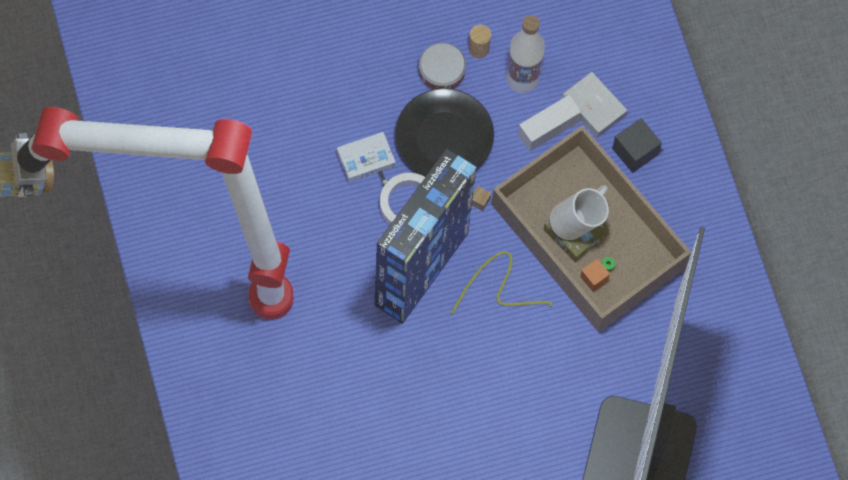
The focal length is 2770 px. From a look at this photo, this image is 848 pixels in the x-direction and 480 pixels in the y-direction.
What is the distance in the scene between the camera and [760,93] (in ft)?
18.997

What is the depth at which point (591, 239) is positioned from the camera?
4.843 metres

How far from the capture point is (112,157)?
16.101ft

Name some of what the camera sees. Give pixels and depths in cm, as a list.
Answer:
- mug (580,213): 485.0 cm
- cube (480,198): 487.0 cm

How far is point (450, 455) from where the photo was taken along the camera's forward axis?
473.1 cm

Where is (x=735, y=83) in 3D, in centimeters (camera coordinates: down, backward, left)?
(-32.7, -579.7, -65.1)

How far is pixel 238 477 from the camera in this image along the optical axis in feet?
15.442

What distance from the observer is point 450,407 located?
4.761 meters

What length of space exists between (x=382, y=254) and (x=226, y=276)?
38.8 cm

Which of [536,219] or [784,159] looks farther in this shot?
[784,159]

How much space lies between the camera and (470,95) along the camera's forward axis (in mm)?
4944

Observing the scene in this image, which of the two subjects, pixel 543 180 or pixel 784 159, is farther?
pixel 784 159

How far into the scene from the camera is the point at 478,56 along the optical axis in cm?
498.7

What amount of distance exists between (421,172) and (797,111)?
1194 mm

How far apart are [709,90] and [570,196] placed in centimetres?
97.7

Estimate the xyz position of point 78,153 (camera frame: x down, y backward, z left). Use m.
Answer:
(-0.178, -5.699, 0.710)

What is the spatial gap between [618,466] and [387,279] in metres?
0.510

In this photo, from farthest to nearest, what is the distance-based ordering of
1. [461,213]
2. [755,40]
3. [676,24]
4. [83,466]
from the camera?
[755,40] > [83,466] > [676,24] > [461,213]
